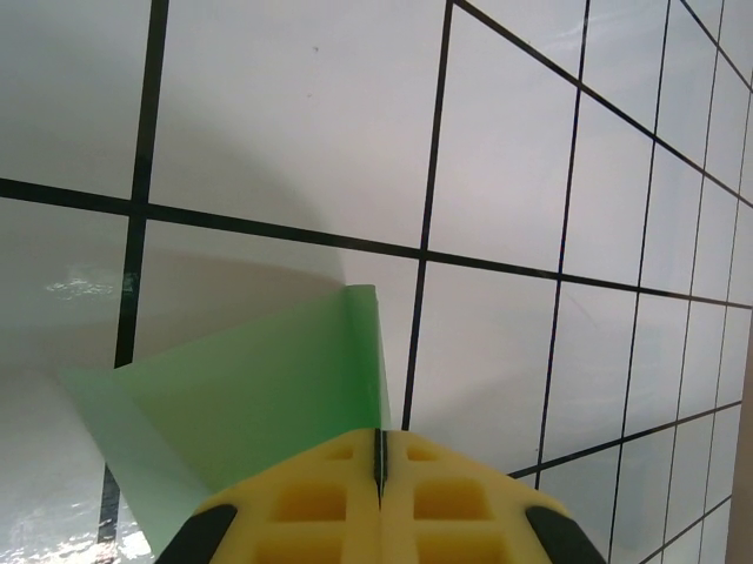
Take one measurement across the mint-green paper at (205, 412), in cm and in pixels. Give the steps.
True span ≈ 9.0 cm
Edge pixels: (108, 464), (378, 321)
Span in pixels = √((378 − 108)² + (464 − 321)²) = 306 px
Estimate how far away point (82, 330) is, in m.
0.109
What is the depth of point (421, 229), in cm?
17.6
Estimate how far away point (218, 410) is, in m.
0.131
